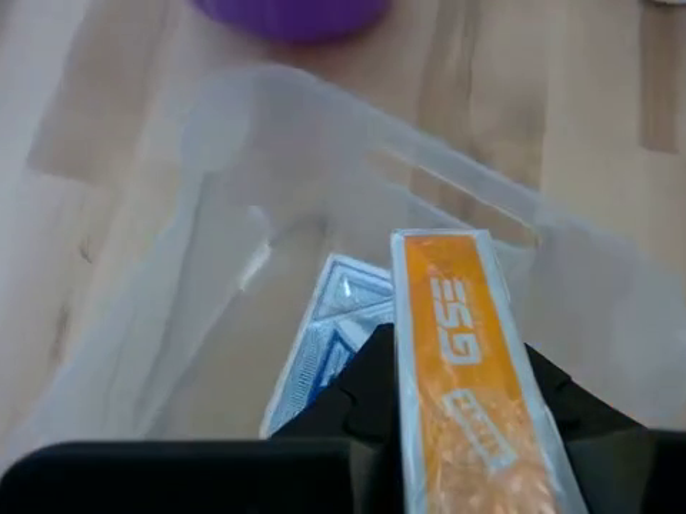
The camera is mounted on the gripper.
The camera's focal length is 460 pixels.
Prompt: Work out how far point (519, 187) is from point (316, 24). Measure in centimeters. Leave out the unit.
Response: 11.2

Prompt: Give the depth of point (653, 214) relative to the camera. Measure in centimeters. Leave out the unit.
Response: 18.8

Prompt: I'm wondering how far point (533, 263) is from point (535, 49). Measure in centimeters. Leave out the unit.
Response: 10.6

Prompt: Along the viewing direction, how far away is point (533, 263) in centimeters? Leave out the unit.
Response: 18.5

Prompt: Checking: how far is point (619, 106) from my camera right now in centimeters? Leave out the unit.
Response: 20.3

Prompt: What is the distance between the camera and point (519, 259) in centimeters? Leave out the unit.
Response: 18.6

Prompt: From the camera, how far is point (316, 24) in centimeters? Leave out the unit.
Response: 20.1

